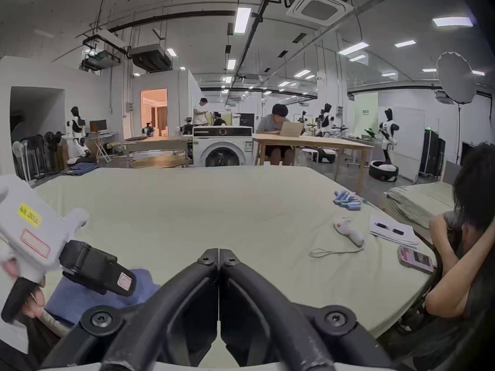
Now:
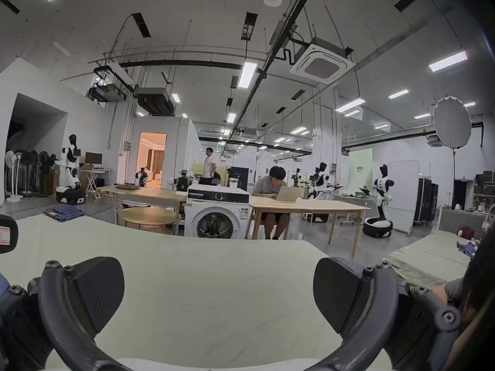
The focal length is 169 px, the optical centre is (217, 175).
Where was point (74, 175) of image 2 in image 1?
[82, 144]
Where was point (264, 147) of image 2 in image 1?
[269, 92]
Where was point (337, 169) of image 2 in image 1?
[343, 112]
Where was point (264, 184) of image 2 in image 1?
[268, 122]
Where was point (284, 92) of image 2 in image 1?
[284, 36]
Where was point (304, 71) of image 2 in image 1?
[301, 13]
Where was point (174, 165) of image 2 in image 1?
[179, 117]
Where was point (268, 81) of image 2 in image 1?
[265, 25]
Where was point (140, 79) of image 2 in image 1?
[132, 40]
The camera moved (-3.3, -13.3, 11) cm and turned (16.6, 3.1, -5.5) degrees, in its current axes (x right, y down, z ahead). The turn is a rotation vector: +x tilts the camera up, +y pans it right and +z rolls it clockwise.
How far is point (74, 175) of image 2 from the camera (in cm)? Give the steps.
In image 1: (82, 144)
Lens distortion: too large to triangulate
Depth by eye: about 293.6 cm
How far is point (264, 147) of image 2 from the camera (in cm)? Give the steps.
In image 1: (269, 92)
Lens distortion: too large to triangulate
Depth by eye: about 823.7 cm
